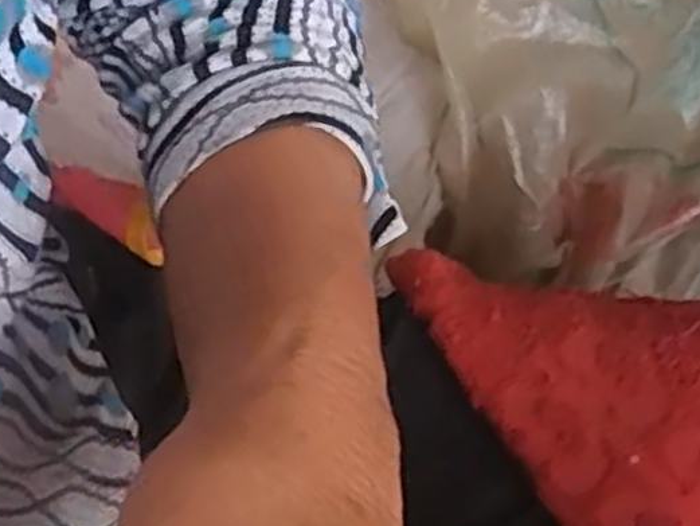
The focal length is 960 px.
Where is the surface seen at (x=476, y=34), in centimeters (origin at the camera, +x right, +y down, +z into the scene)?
(8.8, -15.8, 67.3)

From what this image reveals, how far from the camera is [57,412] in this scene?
303 millimetres

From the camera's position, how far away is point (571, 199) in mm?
752

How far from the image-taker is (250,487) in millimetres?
168

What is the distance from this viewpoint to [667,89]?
798 mm

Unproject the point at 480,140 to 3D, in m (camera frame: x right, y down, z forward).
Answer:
(0.089, -0.082, 0.653)

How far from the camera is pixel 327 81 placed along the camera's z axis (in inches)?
10.32

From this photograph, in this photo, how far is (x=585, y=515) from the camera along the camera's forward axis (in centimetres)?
37.4

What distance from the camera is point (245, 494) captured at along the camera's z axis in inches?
6.56

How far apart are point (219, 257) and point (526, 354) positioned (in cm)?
20.5

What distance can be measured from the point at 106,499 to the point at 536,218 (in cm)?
42.9

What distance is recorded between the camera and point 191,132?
0.256 metres

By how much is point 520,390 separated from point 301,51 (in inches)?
7.55

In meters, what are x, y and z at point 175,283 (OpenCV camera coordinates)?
(-0.045, 0.005, 0.249)

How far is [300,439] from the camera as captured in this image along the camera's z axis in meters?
0.175
